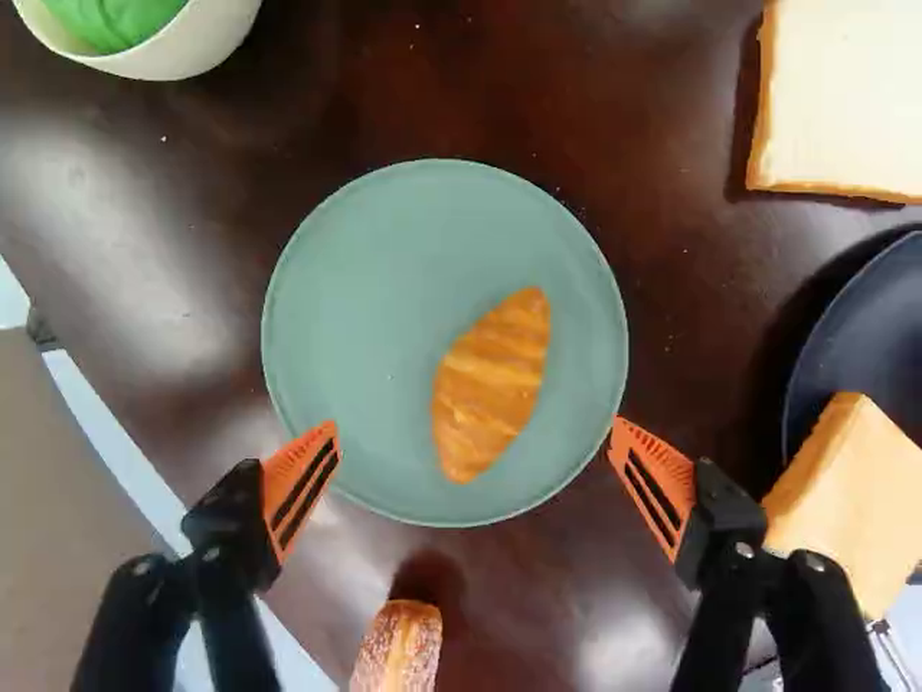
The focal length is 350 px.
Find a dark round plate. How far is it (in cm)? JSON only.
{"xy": [844, 317], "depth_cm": 21.2}
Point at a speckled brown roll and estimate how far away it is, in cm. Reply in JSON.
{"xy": [396, 652], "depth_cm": 24.4}
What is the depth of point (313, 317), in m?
0.243
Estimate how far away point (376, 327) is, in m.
0.243
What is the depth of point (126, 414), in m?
0.281
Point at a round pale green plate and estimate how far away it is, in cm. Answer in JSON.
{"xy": [353, 348], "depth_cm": 24.7}
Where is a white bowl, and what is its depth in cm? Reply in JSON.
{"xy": [211, 42], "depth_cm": 19.9}
